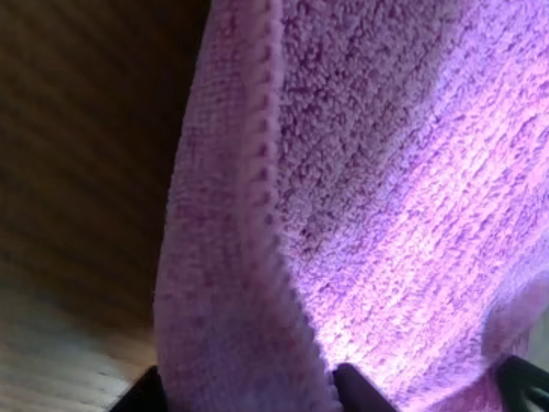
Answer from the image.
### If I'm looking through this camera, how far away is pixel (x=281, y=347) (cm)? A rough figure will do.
The camera is separated from pixel (x=281, y=347) by 8 centimetres.

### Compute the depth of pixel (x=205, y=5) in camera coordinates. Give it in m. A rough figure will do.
The estimated depth of pixel (x=205, y=5) from the camera is 0.08 metres.

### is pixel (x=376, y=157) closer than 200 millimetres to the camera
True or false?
True.

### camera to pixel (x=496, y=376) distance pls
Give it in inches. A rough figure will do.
From where the picture was taken, pixel (x=496, y=376) is about 10 inches away.

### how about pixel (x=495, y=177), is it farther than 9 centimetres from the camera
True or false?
True.

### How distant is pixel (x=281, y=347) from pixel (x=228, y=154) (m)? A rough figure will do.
As the crow flies, pixel (x=228, y=154) to pixel (x=281, y=347) is 0.03 metres.

